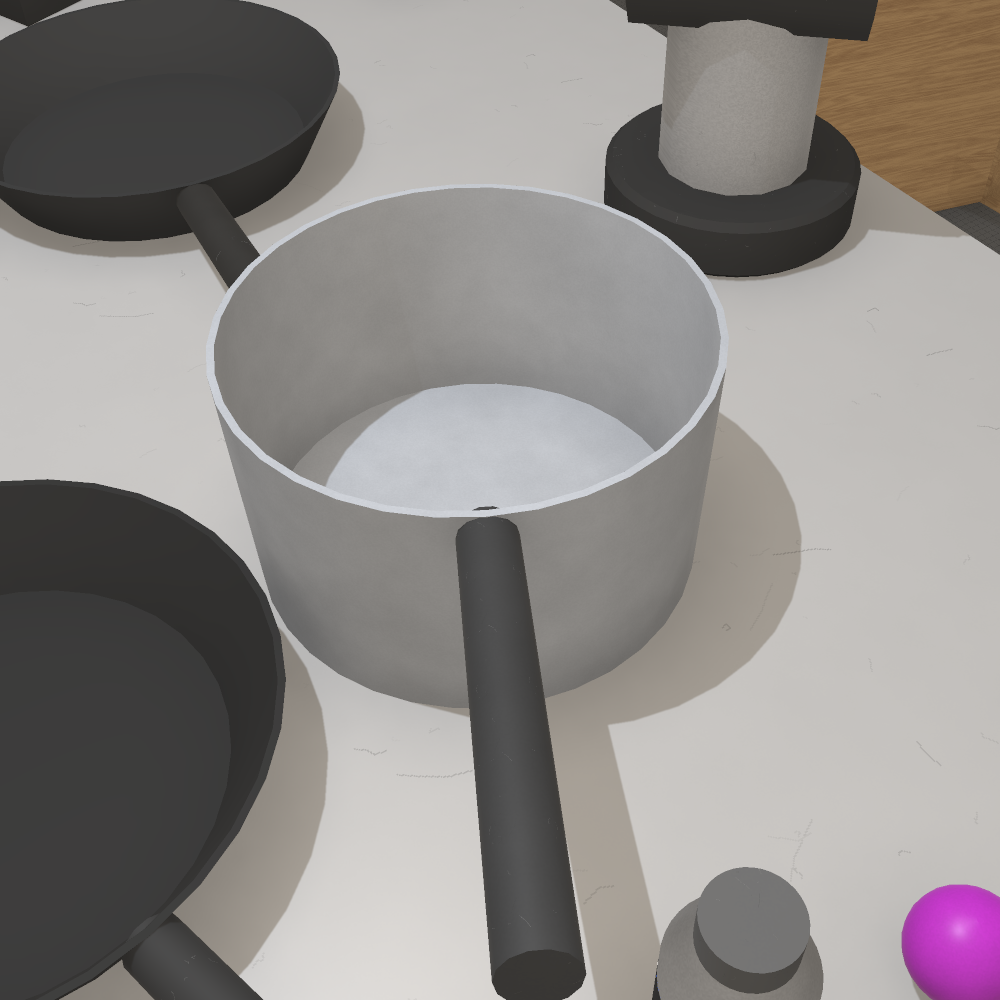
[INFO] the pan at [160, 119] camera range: 822 mm
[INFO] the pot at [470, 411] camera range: 624 mm
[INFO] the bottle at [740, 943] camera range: 338 mm
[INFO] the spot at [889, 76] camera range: 1609 mm
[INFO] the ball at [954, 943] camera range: 400 mm
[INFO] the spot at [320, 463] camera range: 601 mm
